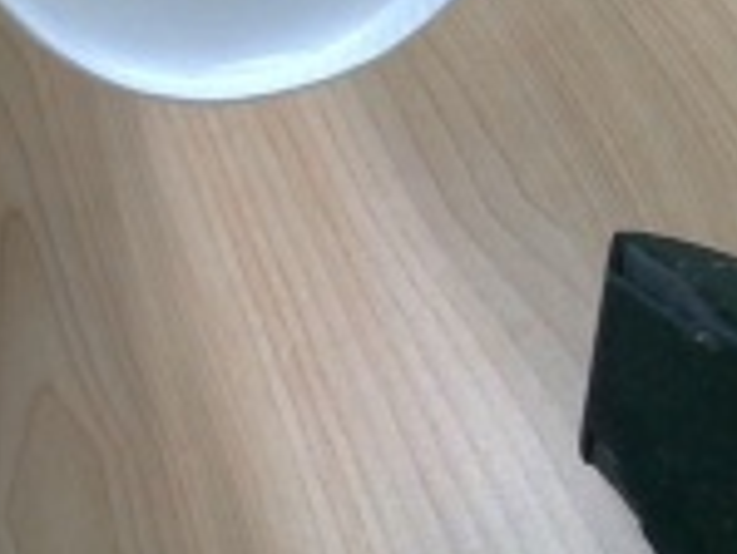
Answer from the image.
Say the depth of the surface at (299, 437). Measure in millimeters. Roughly 239 millimeters.
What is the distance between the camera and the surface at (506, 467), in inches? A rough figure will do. Roughly 9 inches from the viewpoint.
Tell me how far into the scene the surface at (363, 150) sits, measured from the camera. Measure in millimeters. Depth: 292 millimeters.
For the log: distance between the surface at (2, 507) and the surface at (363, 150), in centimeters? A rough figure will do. ~13 centimeters
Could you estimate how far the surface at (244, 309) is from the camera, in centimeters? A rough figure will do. It's about 26 centimeters away.
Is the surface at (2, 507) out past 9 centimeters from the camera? Yes
